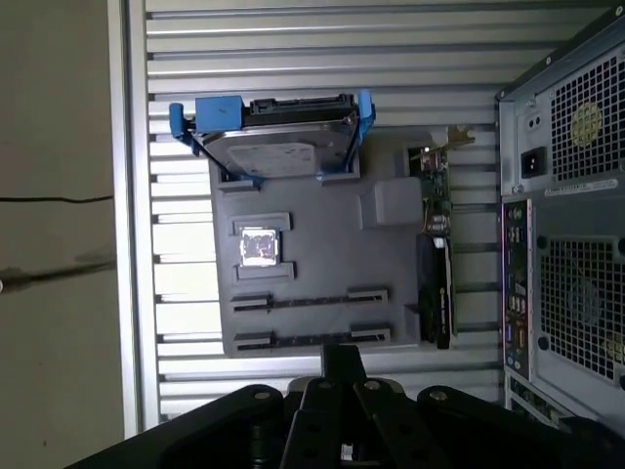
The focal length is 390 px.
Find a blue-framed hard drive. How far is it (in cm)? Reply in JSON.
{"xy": [270, 139], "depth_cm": 24.1}
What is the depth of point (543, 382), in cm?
30.8
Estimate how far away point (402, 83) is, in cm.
37.6
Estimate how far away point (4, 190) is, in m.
1.171
